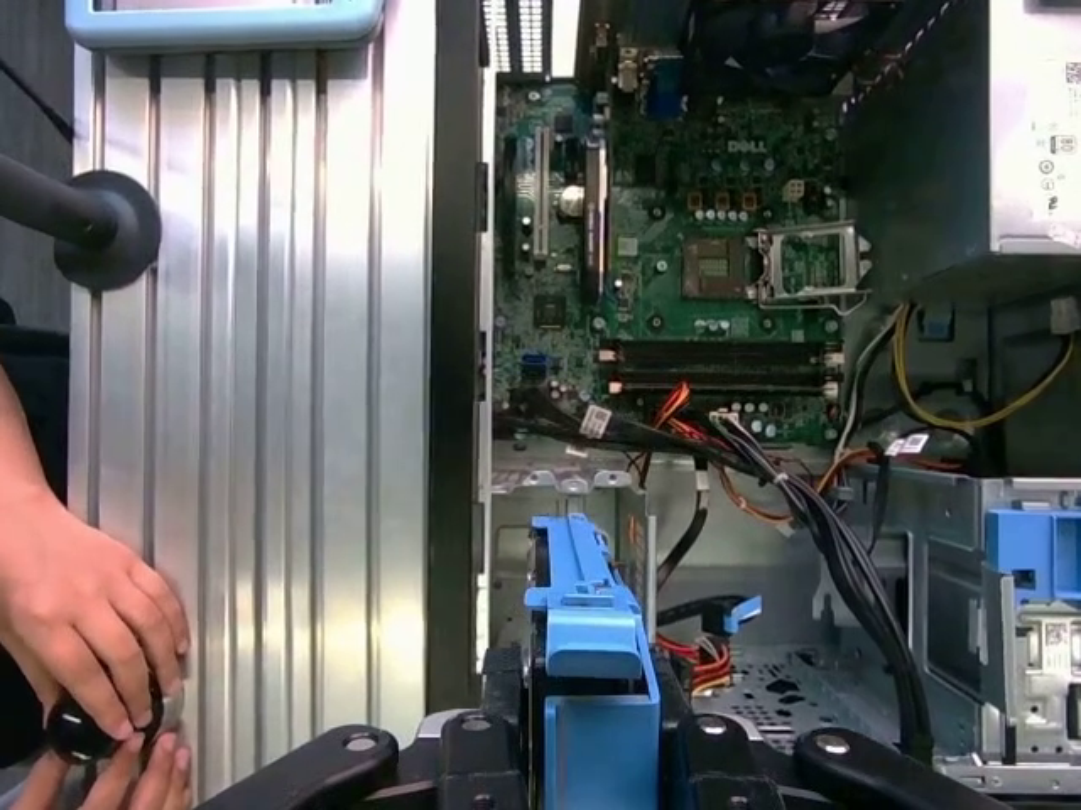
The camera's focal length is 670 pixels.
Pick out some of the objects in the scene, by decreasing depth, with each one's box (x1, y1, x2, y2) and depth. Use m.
green motherboard: [493, 83, 845, 446], 0.452 m
black cable bundle: [657, 457, 709, 591], 0.414 m
black cable bundle: [497, 390, 934, 764], 0.349 m

